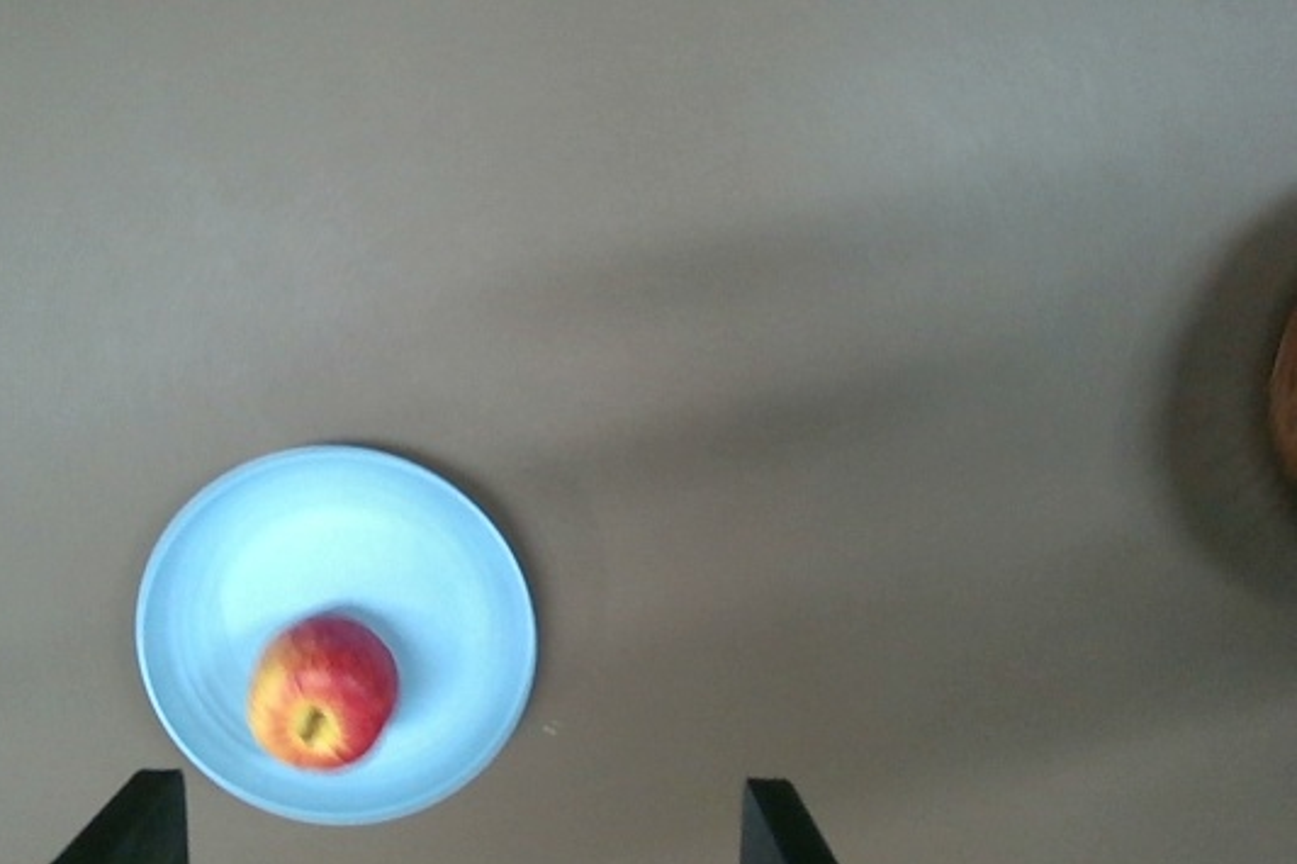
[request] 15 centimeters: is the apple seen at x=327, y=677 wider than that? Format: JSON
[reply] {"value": false}
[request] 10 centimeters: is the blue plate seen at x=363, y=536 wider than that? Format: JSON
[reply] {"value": true}
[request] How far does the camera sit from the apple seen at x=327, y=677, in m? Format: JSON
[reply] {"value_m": 0.438}
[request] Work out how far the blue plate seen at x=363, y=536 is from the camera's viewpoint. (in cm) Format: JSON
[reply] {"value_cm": 48.3}
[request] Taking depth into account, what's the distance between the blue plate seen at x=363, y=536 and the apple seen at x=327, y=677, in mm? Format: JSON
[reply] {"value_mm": 78}
